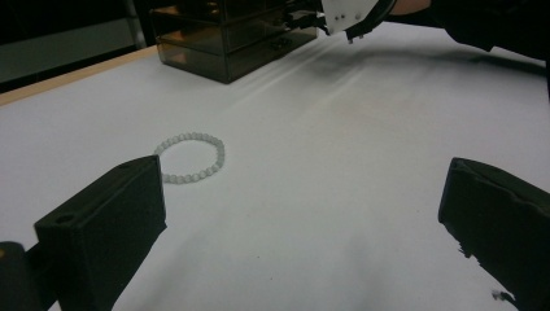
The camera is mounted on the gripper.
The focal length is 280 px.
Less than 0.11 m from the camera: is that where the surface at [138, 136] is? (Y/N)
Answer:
N.
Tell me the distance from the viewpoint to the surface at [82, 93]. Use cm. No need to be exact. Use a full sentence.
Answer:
From the lens, the surface at [82, 93] is about 34 cm away.
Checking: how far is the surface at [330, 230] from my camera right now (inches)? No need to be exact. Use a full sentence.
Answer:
The surface at [330, 230] appears at a camera distance of 7 in.
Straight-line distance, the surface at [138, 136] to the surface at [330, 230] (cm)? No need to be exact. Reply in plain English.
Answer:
Straight-line distance, the surface at [138, 136] to the surface at [330, 230]: 20 cm.
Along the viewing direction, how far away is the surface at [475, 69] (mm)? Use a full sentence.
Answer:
From where the picture was taken, the surface at [475, 69] is about 380 mm away.
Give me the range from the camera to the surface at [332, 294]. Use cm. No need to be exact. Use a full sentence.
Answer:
From the viewpoint of this photo, the surface at [332, 294] is 15 cm away.
